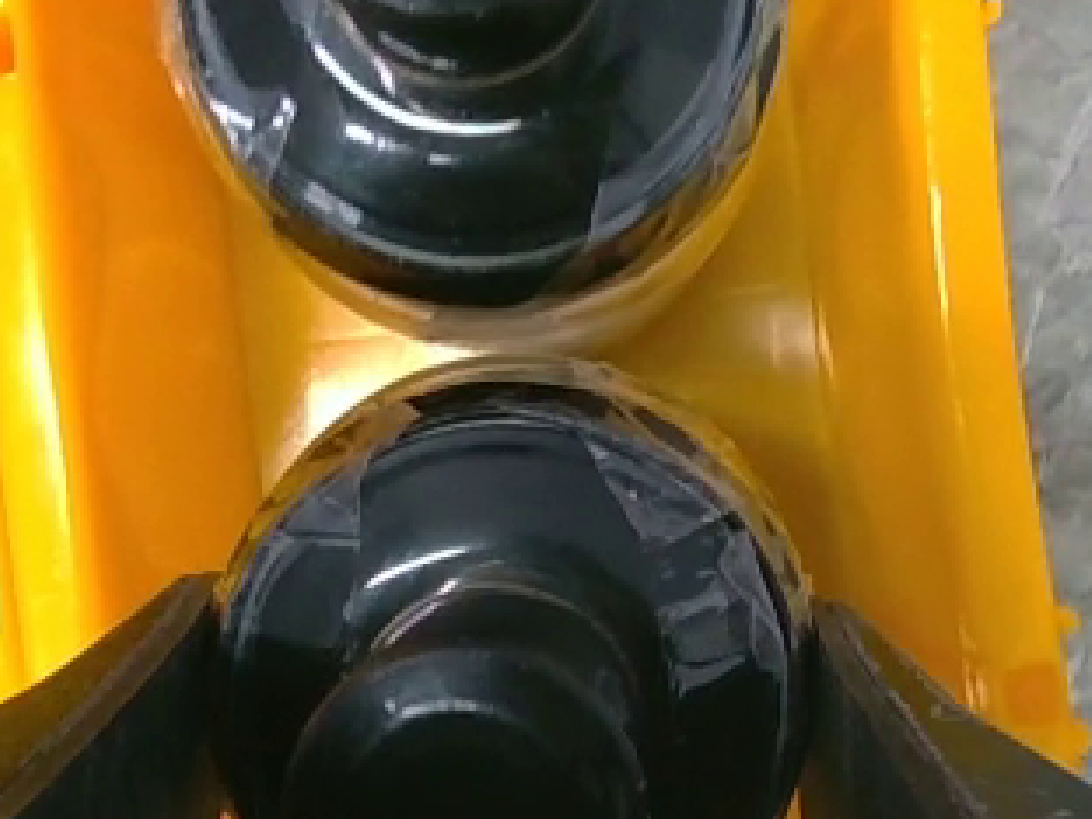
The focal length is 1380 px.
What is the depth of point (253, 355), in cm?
23.4
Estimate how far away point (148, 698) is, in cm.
10.8
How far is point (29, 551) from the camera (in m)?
0.158
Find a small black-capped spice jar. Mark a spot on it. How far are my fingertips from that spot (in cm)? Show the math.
Where the fingertips would meet: at (532, 623), depth: about 14.9 cm
Small black-capped spice jar: at (516, 642), depth: about 9.8 cm
Ahead = object depth - fingertip depth = 9.8 - 14.9 = -5.1 cm
Right of the fingertips: about 0.1 cm
Down from the fingertips: about -0.5 cm
Straight-line distance = sqrt(ahead^2 + right^2 + down^2) = sqrt((-5.1)^2 + 0.1^2 + (-0.5)^2) = 5.1 cm
